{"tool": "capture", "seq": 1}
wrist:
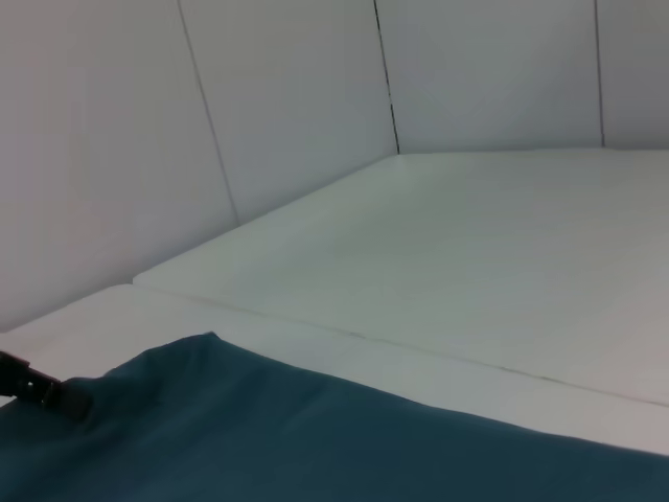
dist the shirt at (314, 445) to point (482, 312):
7.8 inches
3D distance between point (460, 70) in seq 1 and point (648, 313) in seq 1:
26.8 inches
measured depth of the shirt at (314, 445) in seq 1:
16.3 inches
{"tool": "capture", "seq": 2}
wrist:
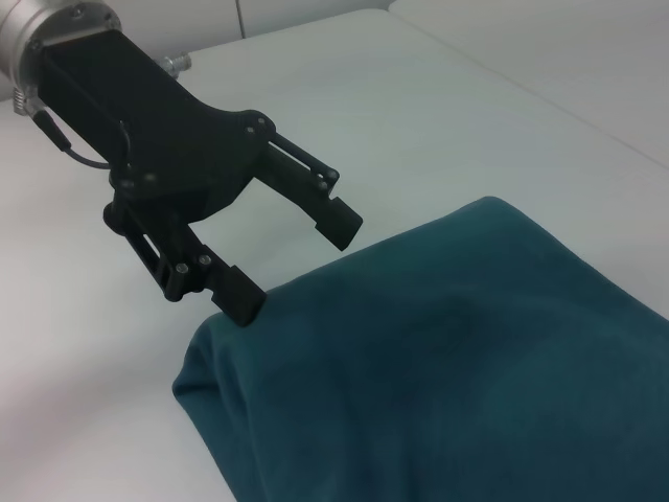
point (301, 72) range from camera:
26.8 inches
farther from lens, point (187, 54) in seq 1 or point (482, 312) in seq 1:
Point (187, 54) in seq 1
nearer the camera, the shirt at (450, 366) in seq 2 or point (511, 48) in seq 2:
The shirt at (450, 366) in seq 2
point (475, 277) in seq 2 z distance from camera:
16.1 inches
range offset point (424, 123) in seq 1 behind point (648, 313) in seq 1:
26.6 inches
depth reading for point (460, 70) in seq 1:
41.9 inches
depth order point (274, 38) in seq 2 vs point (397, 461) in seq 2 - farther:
Point (274, 38) in seq 2
